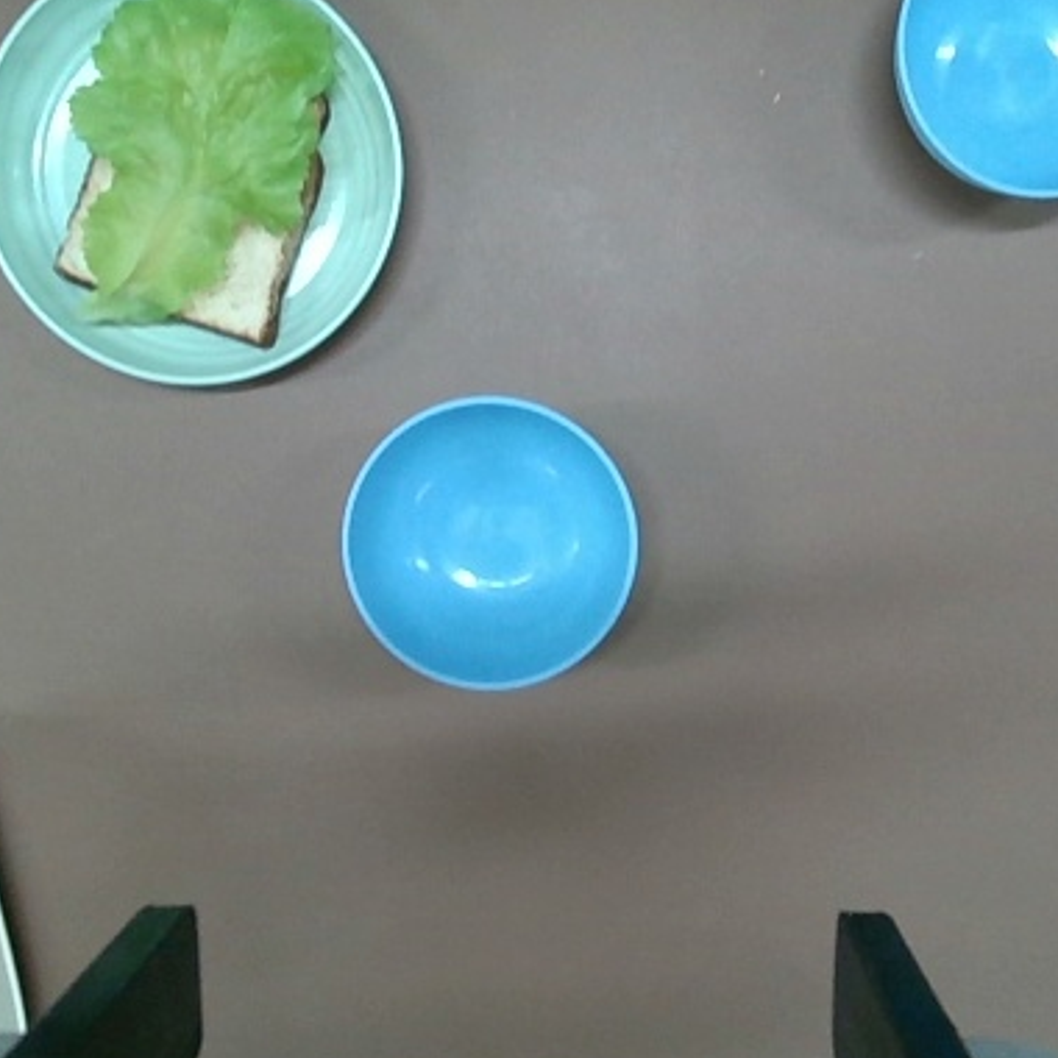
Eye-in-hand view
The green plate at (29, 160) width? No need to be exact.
The green plate at (29, 160): about 8 inches.
